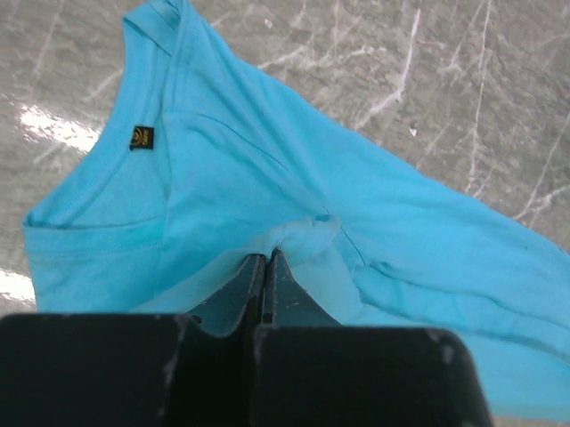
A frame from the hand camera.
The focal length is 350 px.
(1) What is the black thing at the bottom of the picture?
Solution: The gripper
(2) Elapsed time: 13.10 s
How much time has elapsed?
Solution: The elapsed time is 13.10 s.
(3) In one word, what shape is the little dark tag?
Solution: Rectangular
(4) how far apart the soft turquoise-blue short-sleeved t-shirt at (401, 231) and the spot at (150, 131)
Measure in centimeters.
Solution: 24.9 centimeters.
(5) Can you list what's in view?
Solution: Blue garment, marbled grey surface, black gripper
